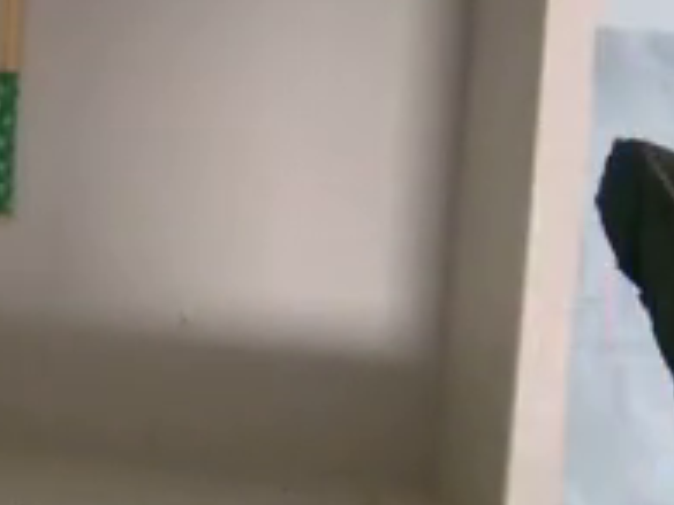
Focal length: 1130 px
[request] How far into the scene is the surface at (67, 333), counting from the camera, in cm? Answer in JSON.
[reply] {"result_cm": 55.1}
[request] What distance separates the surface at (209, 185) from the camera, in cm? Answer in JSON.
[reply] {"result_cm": 56.0}
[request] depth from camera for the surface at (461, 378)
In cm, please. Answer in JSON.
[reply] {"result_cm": 51.8}
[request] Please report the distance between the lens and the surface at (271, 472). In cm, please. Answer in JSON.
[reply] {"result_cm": 55.2}
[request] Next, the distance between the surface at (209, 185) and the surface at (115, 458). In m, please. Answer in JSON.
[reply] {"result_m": 0.142}
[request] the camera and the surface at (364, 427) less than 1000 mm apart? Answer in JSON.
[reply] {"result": true}
